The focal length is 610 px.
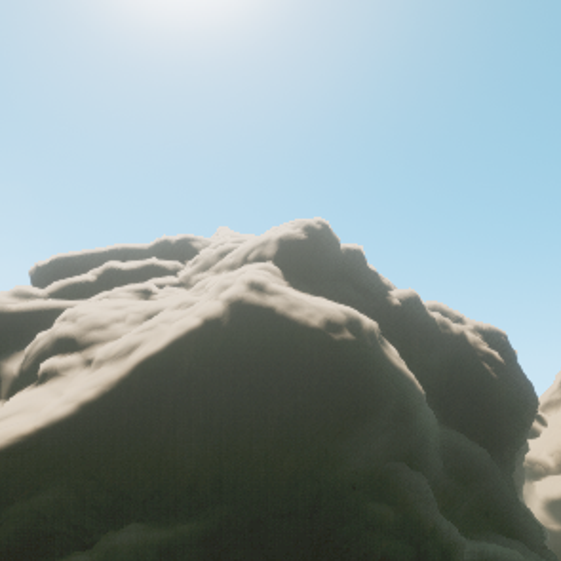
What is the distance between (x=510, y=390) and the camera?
2081 inches

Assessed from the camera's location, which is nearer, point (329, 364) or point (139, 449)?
point (139, 449)

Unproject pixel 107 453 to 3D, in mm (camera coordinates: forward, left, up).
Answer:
(29810, 7293, -7655)

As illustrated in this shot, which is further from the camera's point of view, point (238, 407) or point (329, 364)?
point (329, 364)

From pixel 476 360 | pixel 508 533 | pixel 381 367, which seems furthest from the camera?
pixel 476 360

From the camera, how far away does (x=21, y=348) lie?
131 feet

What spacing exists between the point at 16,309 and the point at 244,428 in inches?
792

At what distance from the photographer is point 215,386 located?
106 feet

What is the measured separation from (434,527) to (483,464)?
1637 cm

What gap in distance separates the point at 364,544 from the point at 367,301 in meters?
24.5

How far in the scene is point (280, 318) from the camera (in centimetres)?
3500

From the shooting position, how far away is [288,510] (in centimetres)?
3000

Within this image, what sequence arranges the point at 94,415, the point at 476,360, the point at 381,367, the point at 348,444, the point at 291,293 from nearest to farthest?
the point at 94,415
the point at 348,444
the point at 381,367
the point at 291,293
the point at 476,360

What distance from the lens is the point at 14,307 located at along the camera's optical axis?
42.8 m

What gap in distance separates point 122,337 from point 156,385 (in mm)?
5414

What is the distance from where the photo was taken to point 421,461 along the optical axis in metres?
37.4

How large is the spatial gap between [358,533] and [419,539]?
10.4ft

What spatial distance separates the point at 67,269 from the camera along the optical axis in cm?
6232

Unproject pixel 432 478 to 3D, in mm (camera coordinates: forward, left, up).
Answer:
(39643, -10193, -12903)

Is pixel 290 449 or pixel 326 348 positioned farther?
pixel 326 348

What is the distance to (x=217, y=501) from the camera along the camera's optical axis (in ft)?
97.9

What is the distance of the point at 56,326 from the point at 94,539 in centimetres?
1553

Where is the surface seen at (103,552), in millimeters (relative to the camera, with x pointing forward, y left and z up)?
(25347, 6226, -10111)
